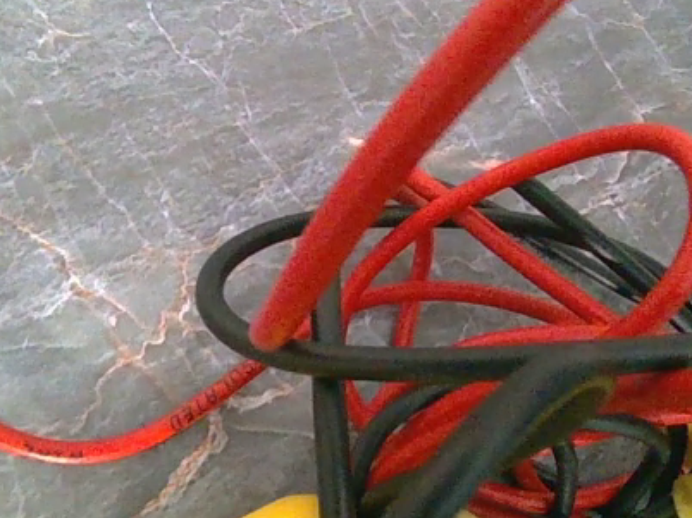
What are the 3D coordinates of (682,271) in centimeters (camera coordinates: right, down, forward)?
(3.6, 0.1, 7.2)

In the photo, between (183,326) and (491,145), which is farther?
(491,145)

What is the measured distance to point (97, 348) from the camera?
10.5 centimetres

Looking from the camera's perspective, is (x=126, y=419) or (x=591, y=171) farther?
(x=591, y=171)

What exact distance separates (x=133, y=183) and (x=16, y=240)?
0.020 m

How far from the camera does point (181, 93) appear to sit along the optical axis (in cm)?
12.0

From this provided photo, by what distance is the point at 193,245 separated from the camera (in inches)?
4.45

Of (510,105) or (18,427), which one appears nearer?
(18,427)

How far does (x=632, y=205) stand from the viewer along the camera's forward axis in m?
0.137

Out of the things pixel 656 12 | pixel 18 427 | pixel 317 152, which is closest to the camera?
pixel 18 427

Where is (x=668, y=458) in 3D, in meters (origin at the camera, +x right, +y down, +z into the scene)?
(0.049, 0.030, 0.101)

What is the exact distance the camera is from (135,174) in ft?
0.374

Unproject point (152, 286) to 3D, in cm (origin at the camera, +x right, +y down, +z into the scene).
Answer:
(-3.1, 0.4, 11.0)

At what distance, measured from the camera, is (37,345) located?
0.103 meters

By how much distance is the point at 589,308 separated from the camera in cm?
10.1

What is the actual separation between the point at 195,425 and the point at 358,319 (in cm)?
3.2

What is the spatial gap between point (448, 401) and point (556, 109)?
0.081 meters

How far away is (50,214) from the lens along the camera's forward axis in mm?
109

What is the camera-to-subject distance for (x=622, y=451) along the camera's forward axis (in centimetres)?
12.0

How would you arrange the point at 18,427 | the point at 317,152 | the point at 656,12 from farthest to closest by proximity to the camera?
the point at 656,12
the point at 317,152
the point at 18,427

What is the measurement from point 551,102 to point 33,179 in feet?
0.326

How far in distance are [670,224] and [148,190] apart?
0.336 feet

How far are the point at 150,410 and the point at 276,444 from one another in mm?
20
